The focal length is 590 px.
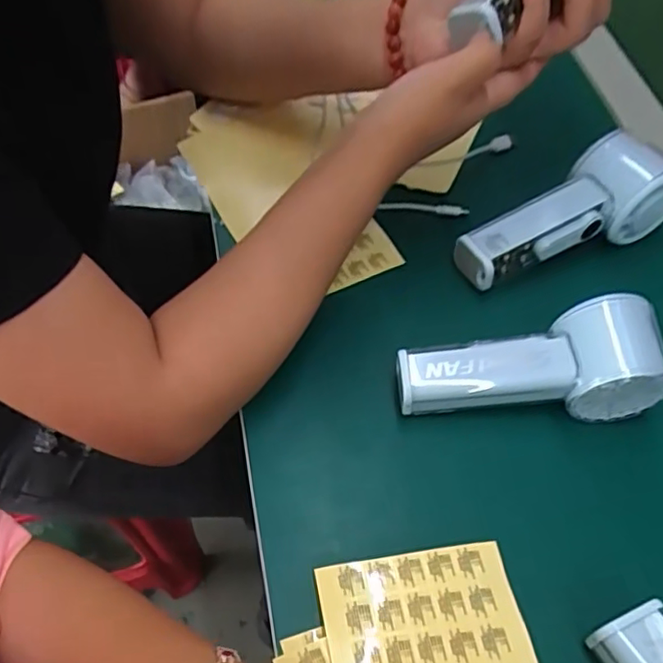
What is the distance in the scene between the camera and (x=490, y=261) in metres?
0.450

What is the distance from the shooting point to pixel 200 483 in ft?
1.869

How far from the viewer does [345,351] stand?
42.7 cm

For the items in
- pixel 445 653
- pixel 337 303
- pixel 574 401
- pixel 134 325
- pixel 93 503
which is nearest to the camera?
pixel 445 653

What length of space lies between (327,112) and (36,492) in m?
0.449

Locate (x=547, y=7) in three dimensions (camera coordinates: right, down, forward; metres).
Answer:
(0.125, -0.186, 0.432)

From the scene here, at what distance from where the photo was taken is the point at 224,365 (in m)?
0.345

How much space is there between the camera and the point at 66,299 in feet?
1.034

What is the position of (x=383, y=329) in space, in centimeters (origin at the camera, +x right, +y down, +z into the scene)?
(3.5, 0.4, 44.4)

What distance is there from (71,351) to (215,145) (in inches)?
12.51

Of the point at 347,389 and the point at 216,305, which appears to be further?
the point at 347,389

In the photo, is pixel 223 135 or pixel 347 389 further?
pixel 223 135

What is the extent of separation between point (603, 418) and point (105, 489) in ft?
1.425

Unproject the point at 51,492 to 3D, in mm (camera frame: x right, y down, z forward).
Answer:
(-276, 158, 534)

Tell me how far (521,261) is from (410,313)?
86 mm

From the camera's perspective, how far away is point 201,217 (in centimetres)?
76.6

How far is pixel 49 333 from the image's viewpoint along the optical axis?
30.6 cm

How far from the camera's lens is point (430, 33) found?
462 mm

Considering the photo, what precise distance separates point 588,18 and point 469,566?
0.345 m

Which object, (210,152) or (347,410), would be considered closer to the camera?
(347,410)

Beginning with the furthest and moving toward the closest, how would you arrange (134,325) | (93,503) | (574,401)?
(93,503), (574,401), (134,325)

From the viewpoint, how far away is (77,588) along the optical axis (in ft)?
0.920

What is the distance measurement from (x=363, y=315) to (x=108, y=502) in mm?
324
